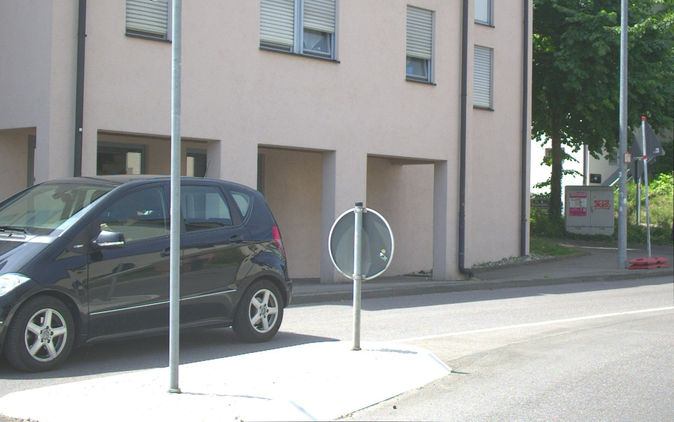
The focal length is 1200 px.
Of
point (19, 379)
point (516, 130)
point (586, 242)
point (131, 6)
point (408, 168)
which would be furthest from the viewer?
point (586, 242)

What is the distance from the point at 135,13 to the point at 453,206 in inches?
314

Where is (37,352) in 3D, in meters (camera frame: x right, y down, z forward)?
(-2.31, 1.12, 9.35)

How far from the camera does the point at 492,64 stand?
2631 centimetres

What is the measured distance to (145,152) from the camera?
21.1m

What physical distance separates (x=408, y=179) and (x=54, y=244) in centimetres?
1495

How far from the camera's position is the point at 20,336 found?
362 inches

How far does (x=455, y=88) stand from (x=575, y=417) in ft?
48.2

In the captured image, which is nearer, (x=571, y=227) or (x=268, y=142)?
(x=268, y=142)

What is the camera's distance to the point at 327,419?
7.76m

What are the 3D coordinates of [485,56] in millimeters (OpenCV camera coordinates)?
(3286, -3249, 26178)

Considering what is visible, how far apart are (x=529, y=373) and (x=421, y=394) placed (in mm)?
1428

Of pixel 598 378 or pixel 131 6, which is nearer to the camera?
pixel 598 378

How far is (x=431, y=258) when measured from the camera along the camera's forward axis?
24693 mm

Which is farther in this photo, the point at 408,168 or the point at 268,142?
the point at 408,168

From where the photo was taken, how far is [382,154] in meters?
21.0

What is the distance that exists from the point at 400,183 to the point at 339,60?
4411 millimetres

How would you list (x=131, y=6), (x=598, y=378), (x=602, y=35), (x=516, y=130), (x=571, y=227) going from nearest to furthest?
(x=598, y=378) < (x=131, y=6) < (x=516, y=130) < (x=602, y=35) < (x=571, y=227)

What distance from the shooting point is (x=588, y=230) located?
35581mm

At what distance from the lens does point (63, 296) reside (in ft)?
32.0

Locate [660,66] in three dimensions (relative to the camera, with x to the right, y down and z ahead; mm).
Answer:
(8099, -3446, 29904)

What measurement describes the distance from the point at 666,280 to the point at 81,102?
11250 millimetres

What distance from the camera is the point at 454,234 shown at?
74.1 feet
